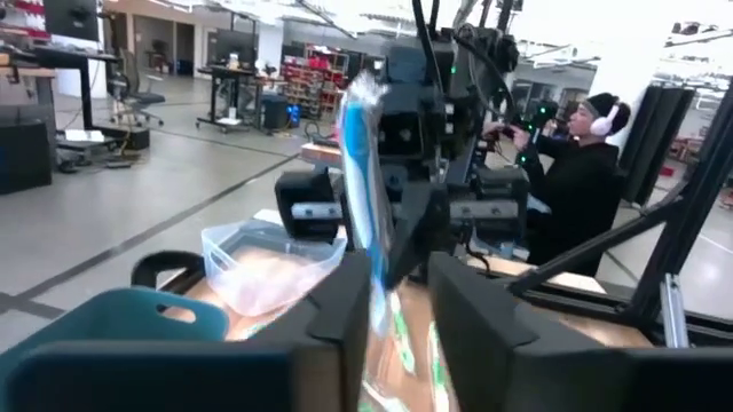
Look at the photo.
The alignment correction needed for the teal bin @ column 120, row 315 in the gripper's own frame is 28 cm left and 19 cm down.
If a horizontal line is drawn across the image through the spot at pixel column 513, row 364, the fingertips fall above it.
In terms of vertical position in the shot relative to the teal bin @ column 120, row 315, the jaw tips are further up.
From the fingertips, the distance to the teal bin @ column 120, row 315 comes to 41 cm.
